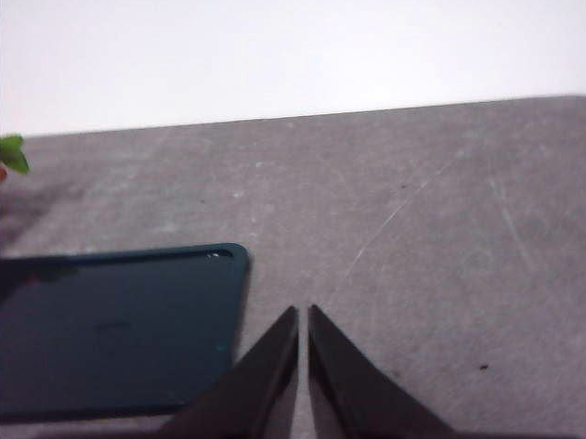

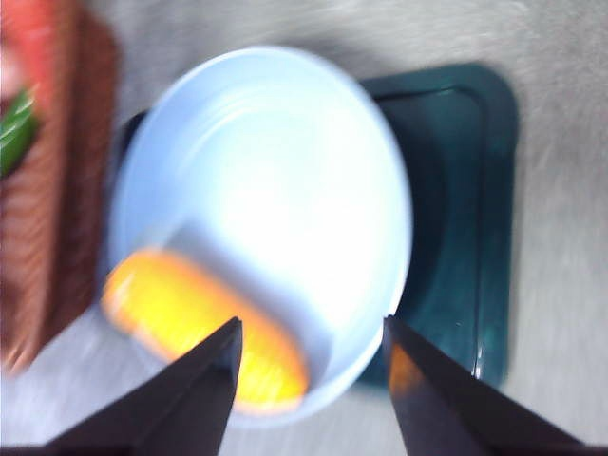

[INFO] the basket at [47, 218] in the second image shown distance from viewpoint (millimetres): 275
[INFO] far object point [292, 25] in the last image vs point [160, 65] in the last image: point [160, 65] in the last image
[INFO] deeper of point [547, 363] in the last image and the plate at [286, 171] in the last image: plate at [286, 171] in the last image
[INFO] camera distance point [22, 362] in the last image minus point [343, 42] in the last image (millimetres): 42
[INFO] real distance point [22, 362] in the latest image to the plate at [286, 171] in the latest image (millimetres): 211
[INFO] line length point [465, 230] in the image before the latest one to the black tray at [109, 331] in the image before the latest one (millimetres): 303
